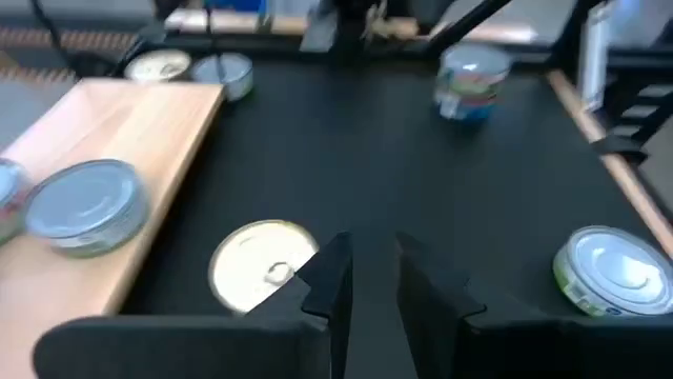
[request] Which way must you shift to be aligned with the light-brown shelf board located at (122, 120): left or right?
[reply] Left
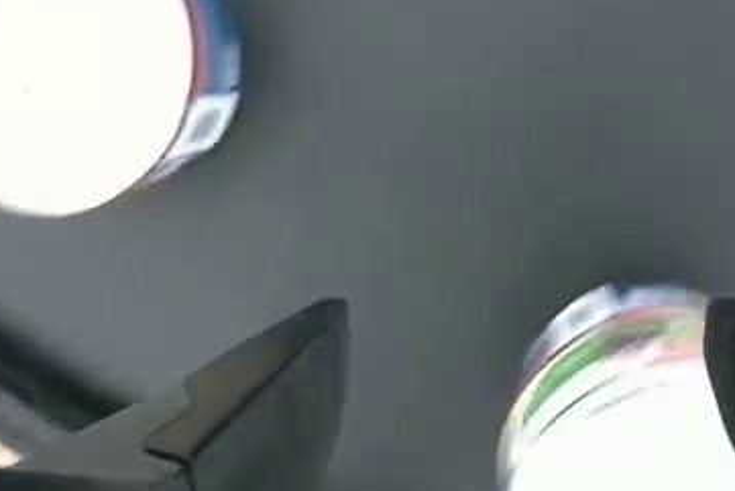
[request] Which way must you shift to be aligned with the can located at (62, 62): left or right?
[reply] Left
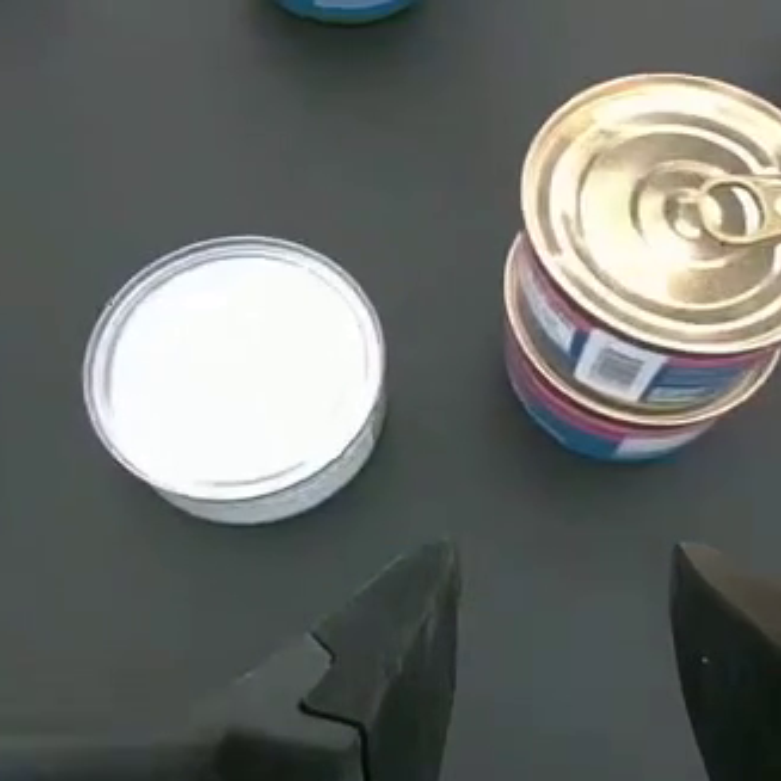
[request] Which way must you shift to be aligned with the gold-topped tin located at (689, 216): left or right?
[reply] Right
